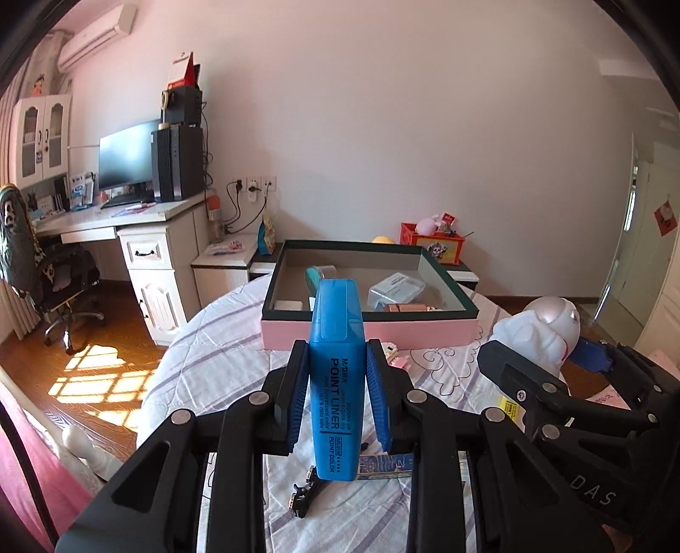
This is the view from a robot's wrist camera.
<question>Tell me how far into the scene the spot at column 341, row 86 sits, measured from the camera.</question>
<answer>Approximately 112.7 centimeters</answer>
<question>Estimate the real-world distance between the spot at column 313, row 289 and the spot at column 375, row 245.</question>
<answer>Approximately 17.4 centimeters</answer>
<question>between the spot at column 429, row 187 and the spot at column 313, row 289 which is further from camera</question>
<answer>The spot at column 429, row 187</answer>
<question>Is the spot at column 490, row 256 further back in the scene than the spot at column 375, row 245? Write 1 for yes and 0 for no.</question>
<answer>1</answer>
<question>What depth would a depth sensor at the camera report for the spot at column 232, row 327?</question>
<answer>Approximately 34.0 centimeters</answer>
